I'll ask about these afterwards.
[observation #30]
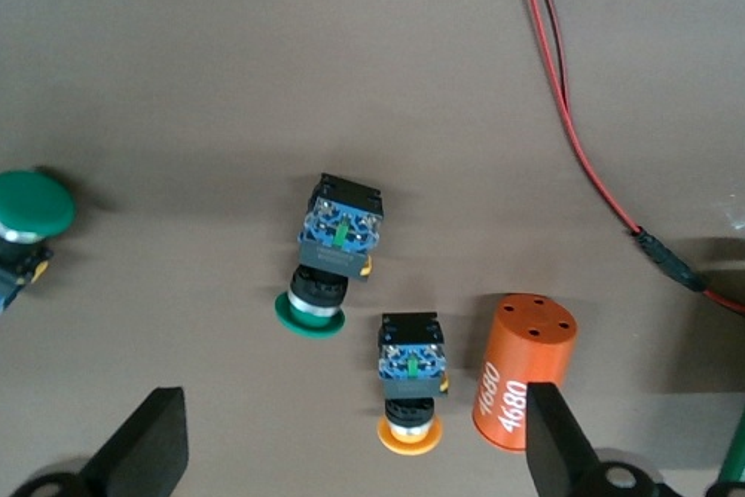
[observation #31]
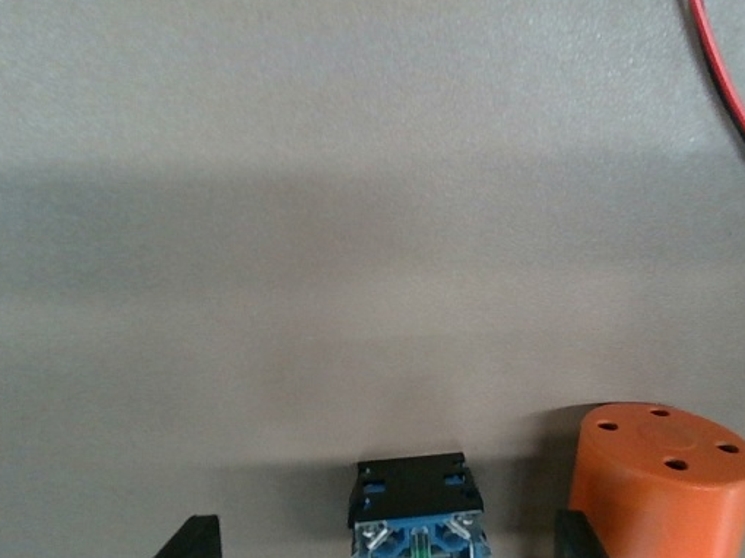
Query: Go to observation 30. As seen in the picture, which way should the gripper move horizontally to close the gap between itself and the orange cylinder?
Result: right
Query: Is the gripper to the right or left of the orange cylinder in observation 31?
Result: left
